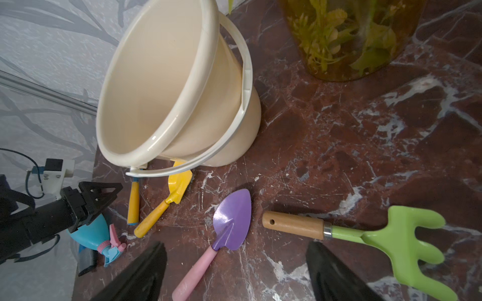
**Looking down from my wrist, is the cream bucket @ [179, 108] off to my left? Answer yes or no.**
Yes

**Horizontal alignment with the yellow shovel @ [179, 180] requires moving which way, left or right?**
Left

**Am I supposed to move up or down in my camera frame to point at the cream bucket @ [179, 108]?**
Up

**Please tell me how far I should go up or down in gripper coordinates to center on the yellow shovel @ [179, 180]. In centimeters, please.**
Down by 13.6 centimeters

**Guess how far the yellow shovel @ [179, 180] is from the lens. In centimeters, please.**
38.1 centimeters

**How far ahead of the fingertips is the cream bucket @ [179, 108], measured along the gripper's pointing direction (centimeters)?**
8.1 centimeters

